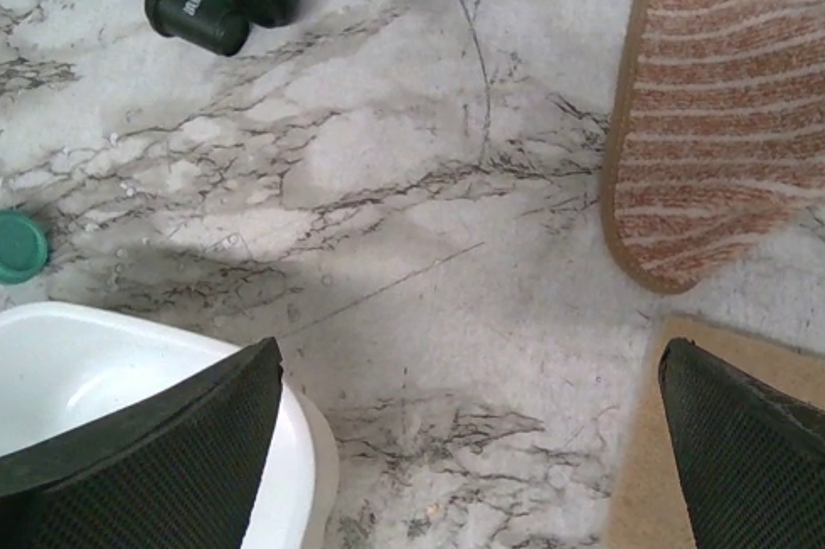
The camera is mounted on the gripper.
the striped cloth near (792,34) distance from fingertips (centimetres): 21.5
